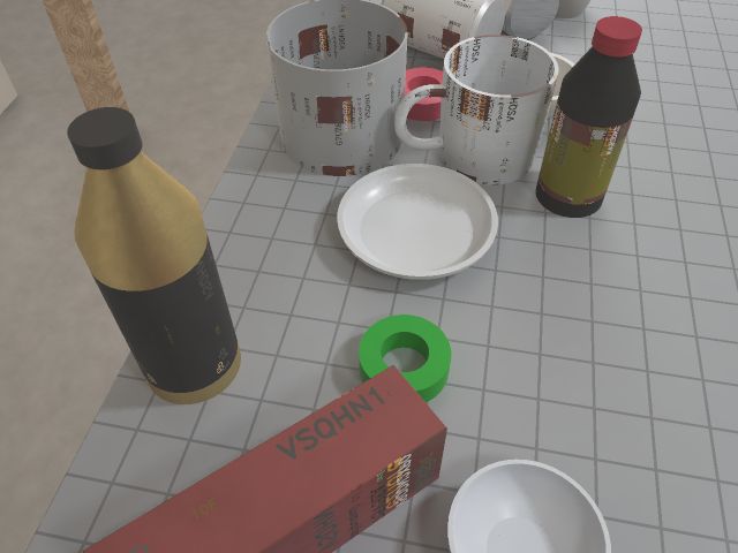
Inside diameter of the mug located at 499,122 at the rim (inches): 3 in
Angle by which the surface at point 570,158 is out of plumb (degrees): 0°
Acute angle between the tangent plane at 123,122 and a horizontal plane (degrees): 0°
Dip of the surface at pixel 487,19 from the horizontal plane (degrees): 88°
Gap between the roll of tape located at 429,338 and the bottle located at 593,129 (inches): 7 in
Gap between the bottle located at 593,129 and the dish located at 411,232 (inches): 2 in
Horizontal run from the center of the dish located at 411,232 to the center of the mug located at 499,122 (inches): 5 in
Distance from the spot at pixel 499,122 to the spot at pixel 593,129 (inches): 3 in
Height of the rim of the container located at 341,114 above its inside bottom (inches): 4 in
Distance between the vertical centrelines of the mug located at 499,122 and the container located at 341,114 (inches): 5 in
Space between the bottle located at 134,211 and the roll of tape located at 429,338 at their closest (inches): 3 in
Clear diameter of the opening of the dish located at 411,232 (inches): 5 in
